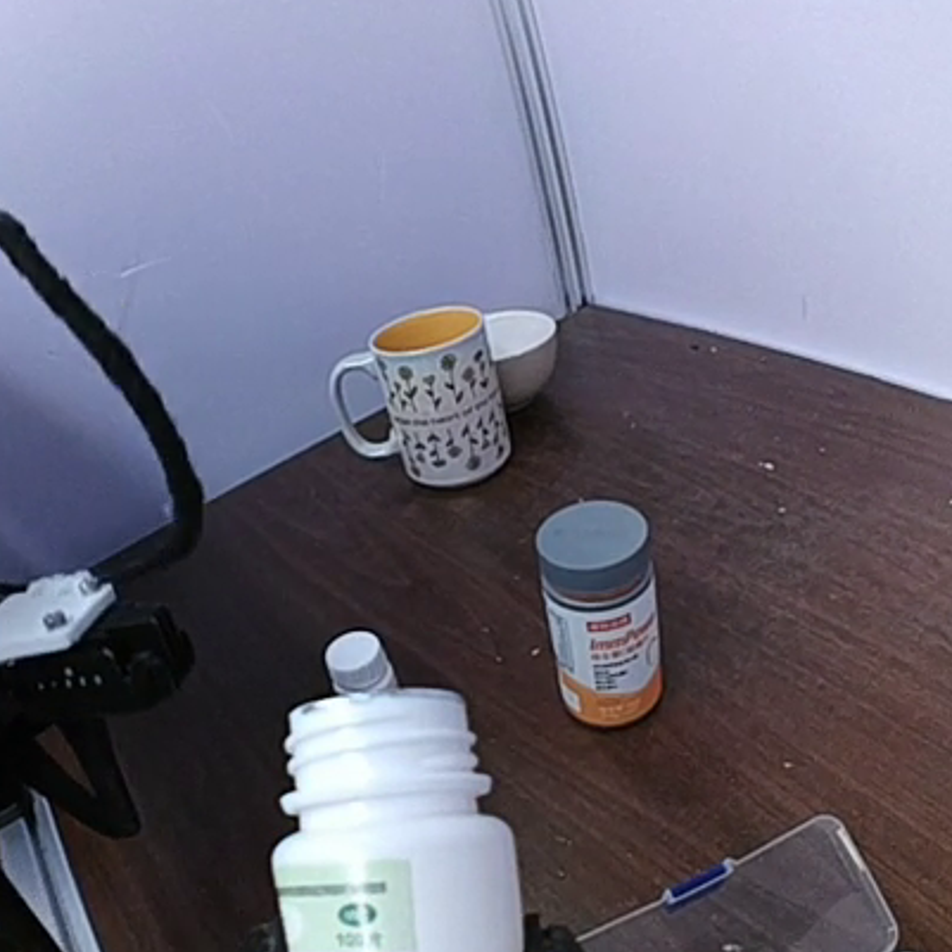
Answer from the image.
If you're looking at the bottle @ (395, 879) in the image and want to look at the lid @ (589, 542) next, which way do you shift your gaze, left or right?
A. right
B. left
A

Suppose you list the objects from nearest to farthest relative to the camera. Is the bottle @ (395, 879) listed earlier than the lid @ (589, 542)?
A. no
B. yes
B

If a sheet were pulled sideways across the picture so it covered the lid @ (589, 542) before the bottle @ (395, 879), which side would it come from, left or right?
A. left
B. right
B

If a second camera were placed far out along the first camera's view direction, facing back at it, which object would it see as more distant, the bottle @ (395, 879) or the lid @ (589, 542)?
A. the lid
B. the bottle
B

